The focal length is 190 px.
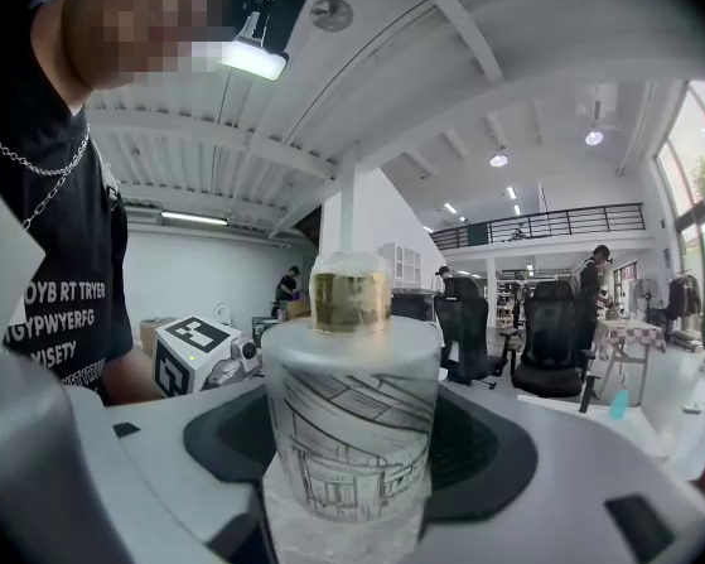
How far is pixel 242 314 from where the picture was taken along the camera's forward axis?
4.380 metres

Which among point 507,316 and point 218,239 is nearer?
point 218,239

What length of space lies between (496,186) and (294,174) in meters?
7.620

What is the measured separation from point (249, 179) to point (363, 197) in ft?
6.150

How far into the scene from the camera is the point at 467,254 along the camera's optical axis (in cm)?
633.9

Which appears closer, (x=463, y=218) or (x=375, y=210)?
(x=375, y=210)

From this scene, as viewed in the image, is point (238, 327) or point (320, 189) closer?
point (320, 189)

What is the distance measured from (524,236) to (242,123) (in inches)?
318.07

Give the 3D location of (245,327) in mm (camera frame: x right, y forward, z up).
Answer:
(-2719, 4390, -1139)

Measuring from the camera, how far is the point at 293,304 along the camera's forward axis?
2.884 m

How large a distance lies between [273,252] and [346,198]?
3.674m

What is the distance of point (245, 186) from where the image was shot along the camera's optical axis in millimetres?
2624

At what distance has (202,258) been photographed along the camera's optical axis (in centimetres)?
382.2

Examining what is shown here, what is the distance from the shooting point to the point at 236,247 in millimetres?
4345

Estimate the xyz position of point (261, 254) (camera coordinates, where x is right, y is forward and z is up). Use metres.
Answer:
(-2.397, 4.742, 0.740)

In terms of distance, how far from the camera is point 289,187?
2632mm

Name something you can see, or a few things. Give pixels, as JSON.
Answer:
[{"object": "bottle", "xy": [351, 409]}, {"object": "gold-tinted cap", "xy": [351, 293]}]

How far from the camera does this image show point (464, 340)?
4.382 ft
